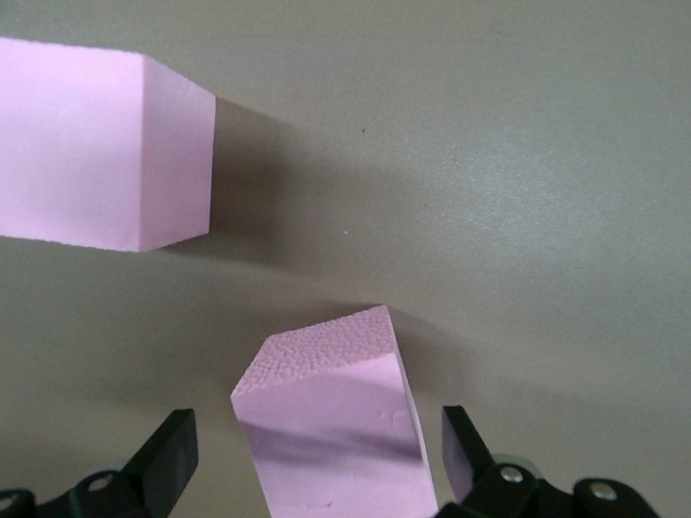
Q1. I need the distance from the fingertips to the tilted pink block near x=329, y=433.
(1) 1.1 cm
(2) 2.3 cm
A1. 2

